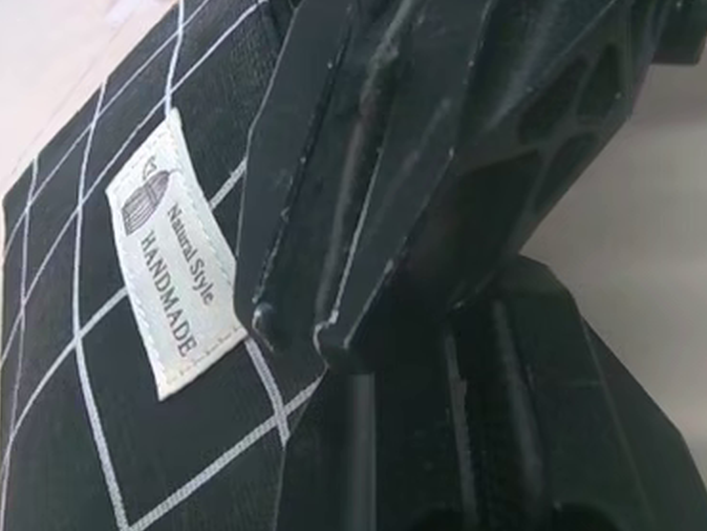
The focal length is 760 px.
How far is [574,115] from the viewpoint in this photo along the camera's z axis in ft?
0.25

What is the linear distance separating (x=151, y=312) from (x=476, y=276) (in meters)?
0.09

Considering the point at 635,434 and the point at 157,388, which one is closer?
the point at 635,434

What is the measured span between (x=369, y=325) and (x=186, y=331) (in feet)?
0.25

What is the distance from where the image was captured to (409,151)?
2.65 inches

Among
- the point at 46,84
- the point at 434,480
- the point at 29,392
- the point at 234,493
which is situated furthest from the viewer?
the point at 46,84

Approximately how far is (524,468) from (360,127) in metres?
0.03

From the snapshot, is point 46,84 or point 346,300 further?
point 46,84

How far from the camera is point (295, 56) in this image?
8.1 centimetres

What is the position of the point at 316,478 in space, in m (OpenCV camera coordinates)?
(-0.003, 0.018, 0.063)

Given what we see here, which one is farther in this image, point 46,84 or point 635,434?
point 46,84

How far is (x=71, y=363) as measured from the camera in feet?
0.51

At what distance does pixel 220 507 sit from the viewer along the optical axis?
112mm

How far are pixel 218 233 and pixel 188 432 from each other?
0.04 m

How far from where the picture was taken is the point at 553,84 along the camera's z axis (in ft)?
0.23

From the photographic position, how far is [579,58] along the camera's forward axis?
0.07m

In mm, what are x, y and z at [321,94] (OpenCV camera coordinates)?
(-3, -17, 75)

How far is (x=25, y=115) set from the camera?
0.45 meters

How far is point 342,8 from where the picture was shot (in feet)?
0.26

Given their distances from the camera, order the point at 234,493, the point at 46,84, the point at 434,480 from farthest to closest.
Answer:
the point at 46,84
the point at 234,493
the point at 434,480

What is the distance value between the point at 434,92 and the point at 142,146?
12.0 centimetres

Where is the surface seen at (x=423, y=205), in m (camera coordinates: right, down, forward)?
(0.006, -0.005, 0.065)
